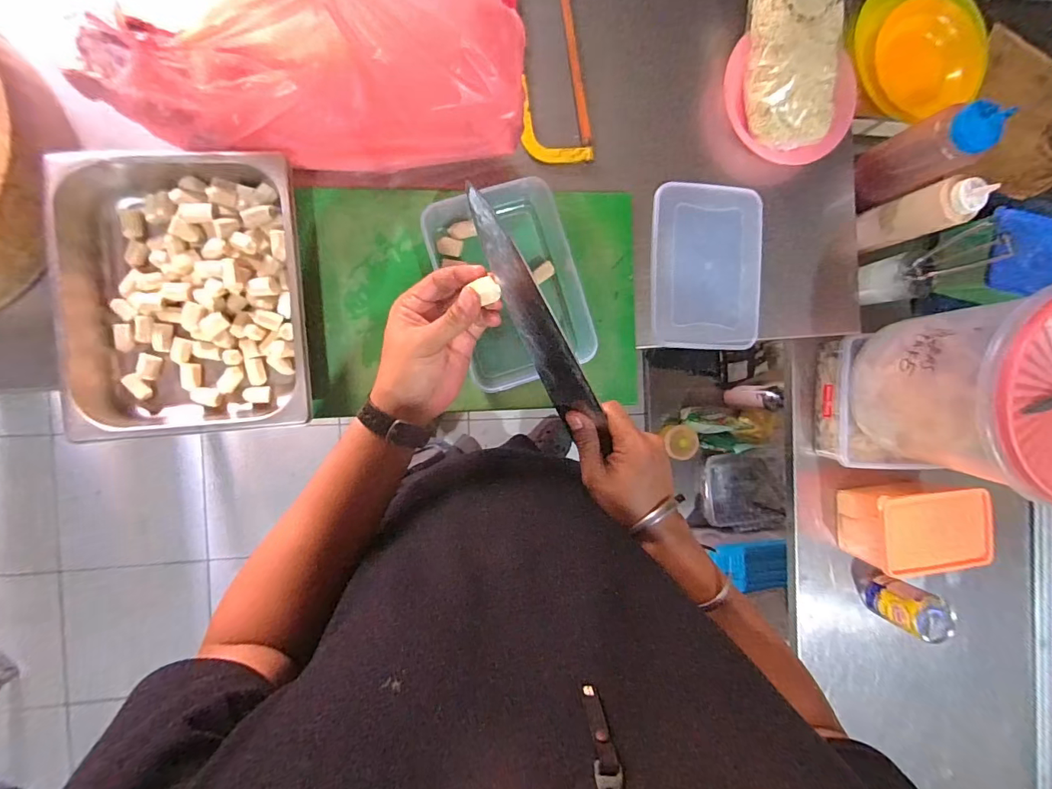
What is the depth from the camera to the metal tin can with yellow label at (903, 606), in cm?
78.8
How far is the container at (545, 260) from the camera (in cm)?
62.0
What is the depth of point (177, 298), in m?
0.541
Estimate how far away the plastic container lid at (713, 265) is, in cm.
69.4
